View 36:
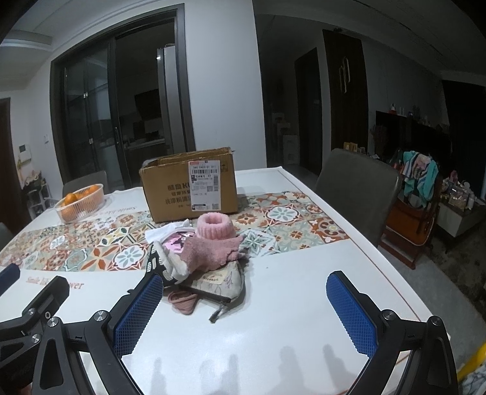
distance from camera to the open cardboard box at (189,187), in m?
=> The depth is 0.465 metres.
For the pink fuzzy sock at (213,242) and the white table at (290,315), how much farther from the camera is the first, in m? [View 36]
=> 0.094 metres farther.
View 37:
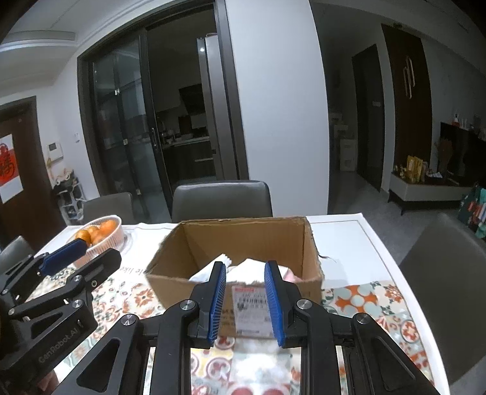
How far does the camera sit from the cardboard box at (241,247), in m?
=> Looks like 0.359 metres.
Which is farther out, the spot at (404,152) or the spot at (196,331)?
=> The spot at (404,152) is the farther one.
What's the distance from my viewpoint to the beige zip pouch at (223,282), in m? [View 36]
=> About 0.259 metres.
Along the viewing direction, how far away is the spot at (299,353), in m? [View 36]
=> Looks like 0.172 metres.
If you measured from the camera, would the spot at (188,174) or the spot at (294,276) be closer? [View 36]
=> Closer: the spot at (294,276)
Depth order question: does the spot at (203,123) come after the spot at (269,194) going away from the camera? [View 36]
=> yes
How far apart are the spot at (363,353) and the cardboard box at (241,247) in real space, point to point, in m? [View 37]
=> Roughly 0.319 metres in a straight line.
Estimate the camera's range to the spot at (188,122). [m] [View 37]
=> It's about 3.523 metres away.
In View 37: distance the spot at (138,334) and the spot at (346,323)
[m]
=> They're about 0.088 metres apart.
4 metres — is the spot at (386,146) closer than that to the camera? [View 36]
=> yes
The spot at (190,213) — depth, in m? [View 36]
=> Roughly 0.490 metres.
